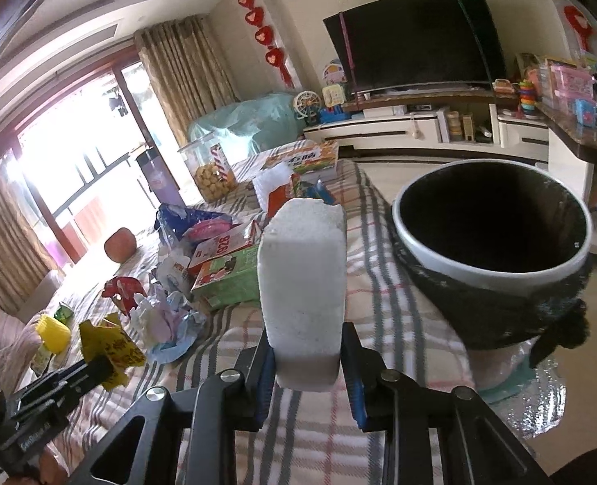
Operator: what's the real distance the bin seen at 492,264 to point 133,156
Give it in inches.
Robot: 162.2 in
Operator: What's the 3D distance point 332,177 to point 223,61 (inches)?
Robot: 118.7 in
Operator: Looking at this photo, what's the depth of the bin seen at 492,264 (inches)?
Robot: 10.3 in
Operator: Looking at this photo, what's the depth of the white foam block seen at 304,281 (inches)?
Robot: 3.1 in
